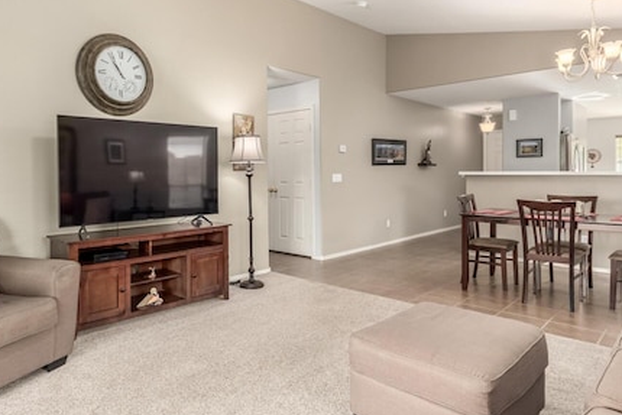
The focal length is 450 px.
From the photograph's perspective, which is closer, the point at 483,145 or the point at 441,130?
the point at 441,130

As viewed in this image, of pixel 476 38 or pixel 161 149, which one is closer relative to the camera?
pixel 161 149

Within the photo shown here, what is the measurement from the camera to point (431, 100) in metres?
7.87

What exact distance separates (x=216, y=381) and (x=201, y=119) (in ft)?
8.80

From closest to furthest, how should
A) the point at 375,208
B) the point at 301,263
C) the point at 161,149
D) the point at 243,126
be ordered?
the point at 161,149
the point at 243,126
the point at 301,263
the point at 375,208

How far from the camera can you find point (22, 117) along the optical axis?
3.07 meters

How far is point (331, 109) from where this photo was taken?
19.6ft

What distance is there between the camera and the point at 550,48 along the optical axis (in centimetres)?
576

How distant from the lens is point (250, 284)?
459 cm

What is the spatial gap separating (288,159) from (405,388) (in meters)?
4.61

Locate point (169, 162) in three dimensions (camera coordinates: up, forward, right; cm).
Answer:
(39, 377, -123)

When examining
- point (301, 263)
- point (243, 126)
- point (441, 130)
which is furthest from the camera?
point (441, 130)

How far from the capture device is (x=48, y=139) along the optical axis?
10.6 feet

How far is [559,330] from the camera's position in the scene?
3547mm

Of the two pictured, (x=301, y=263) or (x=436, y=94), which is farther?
(x=436, y=94)

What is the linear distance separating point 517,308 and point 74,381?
3412 mm

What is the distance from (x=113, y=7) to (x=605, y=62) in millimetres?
4669

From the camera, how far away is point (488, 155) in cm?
1059

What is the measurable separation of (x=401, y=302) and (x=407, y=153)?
157 inches

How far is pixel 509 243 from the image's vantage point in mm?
4728

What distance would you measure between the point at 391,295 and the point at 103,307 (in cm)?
256

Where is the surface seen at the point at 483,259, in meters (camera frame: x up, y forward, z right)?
(-0.63, 5.95, 2.12)

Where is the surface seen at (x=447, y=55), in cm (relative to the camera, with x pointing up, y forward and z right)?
(216, 647, 190)
